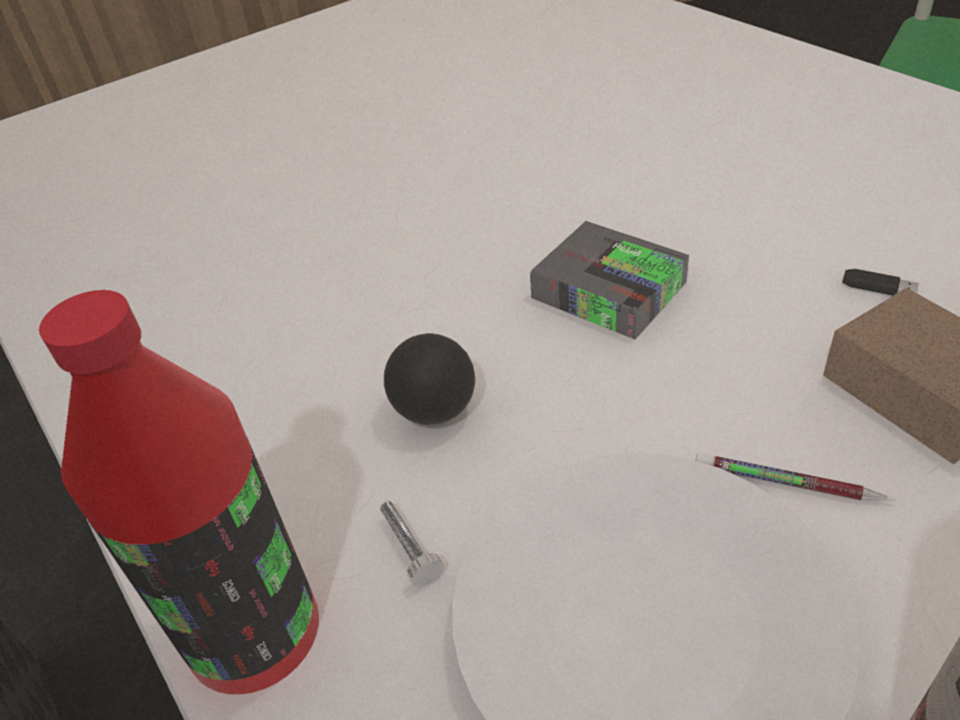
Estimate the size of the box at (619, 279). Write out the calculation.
Physical size ≈ 9.1 cm
Edge pixels: (550, 252), (669, 300)
Size in pixels = √((669 - 550)² + (300 - 252)²) = 128 px
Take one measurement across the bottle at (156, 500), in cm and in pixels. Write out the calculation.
Physical size ≈ 6.6 cm
Edge pixels: (101, 538), (247, 439)
Size in pixels = √((247 - 101)² + (538 - 439)²) = 176 px
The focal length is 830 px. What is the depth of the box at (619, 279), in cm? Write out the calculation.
Distance = focal length × physical size / size in pixels = 830 × 9.1 / 128 = 59.0 cm
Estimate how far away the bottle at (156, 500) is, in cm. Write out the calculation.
Distance = focal length × physical size / size in pixels = 830 × 6.6 / 176 = 31.1 cm
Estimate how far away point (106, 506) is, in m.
0.31
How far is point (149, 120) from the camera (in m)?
0.88
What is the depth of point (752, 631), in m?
0.40
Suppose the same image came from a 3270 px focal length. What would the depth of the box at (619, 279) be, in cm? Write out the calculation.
Distance = focal length × physical size / size in pixels = 3270 × 9.1 / 128 = 232.5 cm
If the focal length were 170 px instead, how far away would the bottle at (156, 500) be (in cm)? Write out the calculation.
Distance = focal length × physical size / size in pixels = 170 × 6.6 / 176 = 6.4 cm
